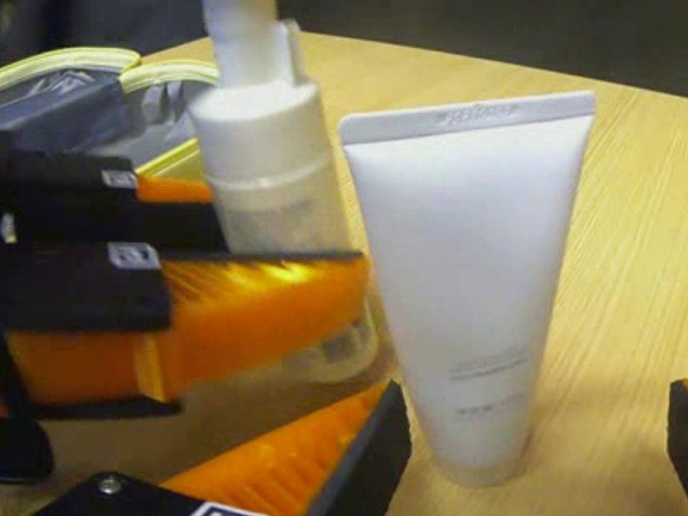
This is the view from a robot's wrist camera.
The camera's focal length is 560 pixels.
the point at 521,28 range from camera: 574 mm.
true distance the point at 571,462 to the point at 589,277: 128 mm.
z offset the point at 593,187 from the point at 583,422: 144 mm.
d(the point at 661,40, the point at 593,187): 277 mm.
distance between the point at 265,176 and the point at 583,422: 169 mm.
